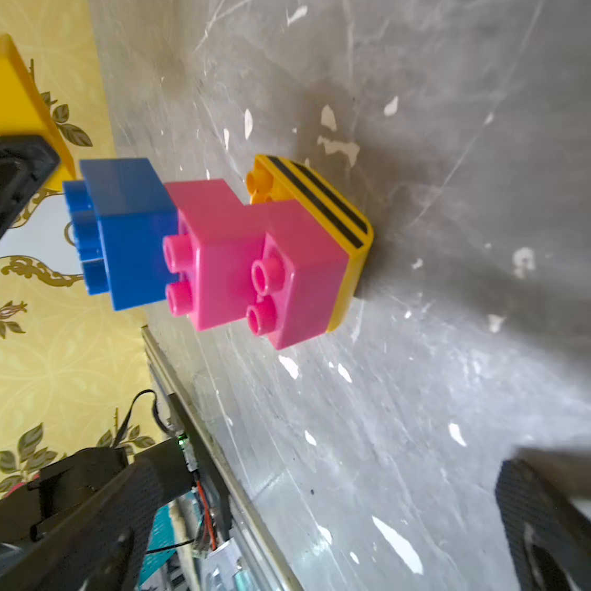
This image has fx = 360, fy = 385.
Operator: From where the camera stands, is the separate yellow lego brick at column 10, row 108 or the blue brick at column 122, row 209 closer?
Robot: The blue brick.
Operator: The blue brick at column 122, row 209, length end to end, in millimetres? Roughly is fine.
Robot: 44 millimetres.
Operator: Is the blue brick at column 122, row 209 small enough across to fit a 10 millimetres opening? Return a boolean.
Robot: False
Operator: Kindly provide the distance between the separate yellow lego brick at column 10, row 108 and the blue brick at column 122, row 209. [millimetres] Roughly is fine.
Robot: 115 millimetres.
